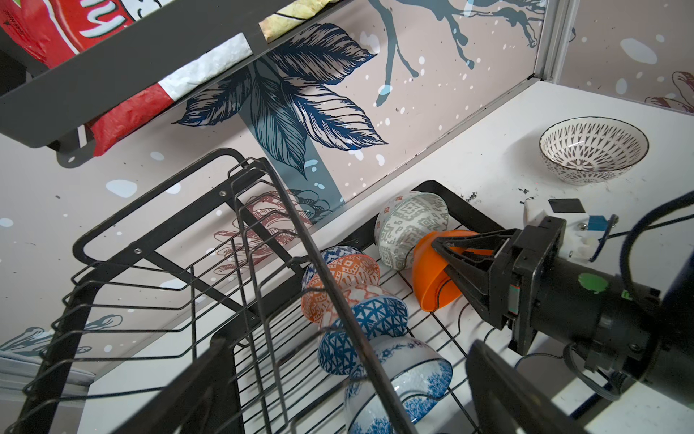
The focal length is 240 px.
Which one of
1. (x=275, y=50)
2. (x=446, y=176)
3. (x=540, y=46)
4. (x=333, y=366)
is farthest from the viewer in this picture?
(x=540, y=46)

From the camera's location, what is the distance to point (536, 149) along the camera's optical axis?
0.445 metres

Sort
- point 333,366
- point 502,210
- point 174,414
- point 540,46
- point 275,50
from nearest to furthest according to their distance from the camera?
1. point 174,414
2. point 333,366
3. point 275,50
4. point 502,210
5. point 540,46

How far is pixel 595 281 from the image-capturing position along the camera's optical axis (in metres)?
0.166

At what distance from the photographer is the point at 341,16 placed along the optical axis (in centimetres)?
37.5

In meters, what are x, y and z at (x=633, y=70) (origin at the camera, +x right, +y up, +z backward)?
(0.557, 0.254, -0.470)

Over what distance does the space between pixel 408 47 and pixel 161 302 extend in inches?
26.11

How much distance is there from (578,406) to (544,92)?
1.790ft

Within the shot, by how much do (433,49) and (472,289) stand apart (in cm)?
43.3

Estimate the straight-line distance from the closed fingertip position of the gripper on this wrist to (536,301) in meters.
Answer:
0.167

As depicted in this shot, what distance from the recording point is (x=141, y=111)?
0.666 ft

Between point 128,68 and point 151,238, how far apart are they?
14.1 centimetres

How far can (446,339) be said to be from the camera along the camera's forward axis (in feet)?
0.998

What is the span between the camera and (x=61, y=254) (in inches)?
14.79

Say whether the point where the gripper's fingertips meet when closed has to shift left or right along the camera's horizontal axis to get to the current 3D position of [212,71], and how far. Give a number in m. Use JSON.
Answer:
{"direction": "left", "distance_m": 0.115}

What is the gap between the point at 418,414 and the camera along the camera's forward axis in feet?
0.878

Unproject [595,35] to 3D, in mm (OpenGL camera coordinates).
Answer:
(503, 332, -491)

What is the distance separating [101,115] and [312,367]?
0.348 meters

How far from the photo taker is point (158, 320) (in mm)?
507

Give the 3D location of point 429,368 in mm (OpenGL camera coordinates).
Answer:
(77, -133, -221)

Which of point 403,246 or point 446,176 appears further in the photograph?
point 446,176

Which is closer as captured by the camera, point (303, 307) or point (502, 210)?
point (303, 307)

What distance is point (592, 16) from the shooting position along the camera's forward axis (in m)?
0.480

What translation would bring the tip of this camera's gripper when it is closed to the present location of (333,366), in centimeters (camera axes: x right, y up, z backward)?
(-1.3, -10.6, -17.0)

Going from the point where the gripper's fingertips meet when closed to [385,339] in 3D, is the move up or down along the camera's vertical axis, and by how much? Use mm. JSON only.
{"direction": "down", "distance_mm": 74}

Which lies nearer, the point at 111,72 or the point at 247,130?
the point at 111,72

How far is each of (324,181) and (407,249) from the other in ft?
0.752
